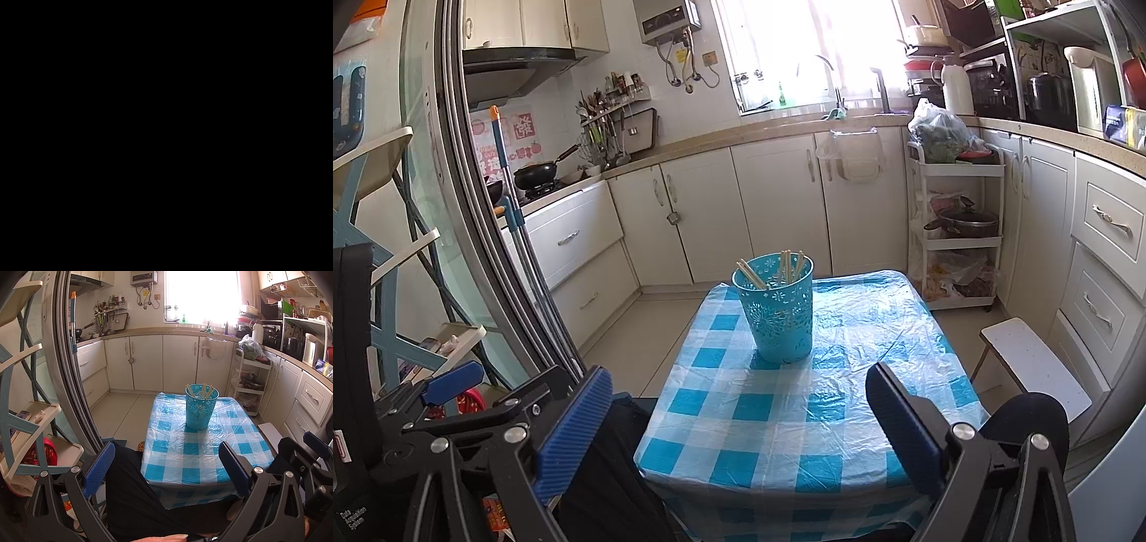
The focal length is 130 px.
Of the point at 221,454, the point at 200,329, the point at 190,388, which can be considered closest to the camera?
the point at 221,454

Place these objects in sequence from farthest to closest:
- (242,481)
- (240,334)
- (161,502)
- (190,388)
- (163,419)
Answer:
(240,334) → (163,419) → (190,388) → (161,502) → (242,481)

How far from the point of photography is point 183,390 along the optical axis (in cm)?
147.1

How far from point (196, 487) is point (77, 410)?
0.46m

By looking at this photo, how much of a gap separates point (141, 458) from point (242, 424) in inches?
18.46

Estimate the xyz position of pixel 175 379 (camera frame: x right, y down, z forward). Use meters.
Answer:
(0.103, -0.295, 1.413)

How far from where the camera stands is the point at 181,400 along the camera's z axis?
0.71m

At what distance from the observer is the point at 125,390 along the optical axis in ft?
5.28

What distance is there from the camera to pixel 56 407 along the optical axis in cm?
23.2

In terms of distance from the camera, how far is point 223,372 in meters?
1.25

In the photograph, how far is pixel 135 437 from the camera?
1.04 meters

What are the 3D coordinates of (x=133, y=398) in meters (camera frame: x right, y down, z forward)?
(-0.409, -0.102, 1.547)

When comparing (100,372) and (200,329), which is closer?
(100,372)

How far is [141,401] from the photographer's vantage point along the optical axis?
1.49 metres

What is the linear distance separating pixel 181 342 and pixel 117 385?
96.7 centimetres

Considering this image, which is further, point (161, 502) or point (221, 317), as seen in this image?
point (221, 317)

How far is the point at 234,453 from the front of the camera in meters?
0.09

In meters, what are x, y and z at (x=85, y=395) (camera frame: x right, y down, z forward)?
(-0.841, -0.117, 1.152)

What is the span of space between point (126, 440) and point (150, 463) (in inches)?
27.41

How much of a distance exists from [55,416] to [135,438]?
84.2cm

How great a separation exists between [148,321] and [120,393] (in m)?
1.09

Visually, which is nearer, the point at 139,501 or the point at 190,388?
the point at 139,501

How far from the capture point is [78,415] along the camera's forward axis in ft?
1.26
